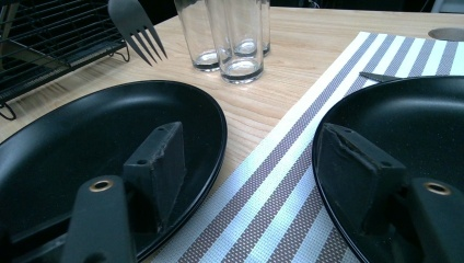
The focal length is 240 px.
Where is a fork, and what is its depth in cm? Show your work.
Position in the image: (128, 14)
Opposite edges: (124, 37), (150, 21)
Size in the image = √((150 − 124)² + (37 − 21)²) = 31 px
Real size ≈ 2.3 cm
Distance from the camera = focal length × real size ÷ size in the image = 240 × 2.3 ÷ 31 = 17.8 cm
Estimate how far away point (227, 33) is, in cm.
26.2
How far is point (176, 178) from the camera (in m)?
0.092
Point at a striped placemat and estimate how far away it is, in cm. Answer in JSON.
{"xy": [262, 221], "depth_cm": 16.0}
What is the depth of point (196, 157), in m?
0.184
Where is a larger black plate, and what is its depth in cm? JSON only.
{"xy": [74, 146], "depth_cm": 22.5}
